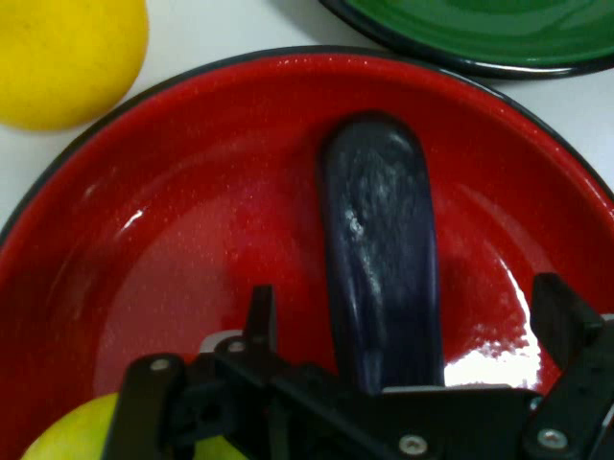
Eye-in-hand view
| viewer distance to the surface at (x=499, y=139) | 20.1 centimeters |
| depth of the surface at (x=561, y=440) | 9.4 centimeters |
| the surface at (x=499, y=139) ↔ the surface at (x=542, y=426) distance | 12.4 centimeters |
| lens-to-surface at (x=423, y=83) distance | 19.2 centimeters |
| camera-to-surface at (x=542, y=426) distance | 9.8 centimeters |
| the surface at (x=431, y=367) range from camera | 18.8 centimeters |
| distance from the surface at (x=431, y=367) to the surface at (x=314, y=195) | 7.7 centimeters |
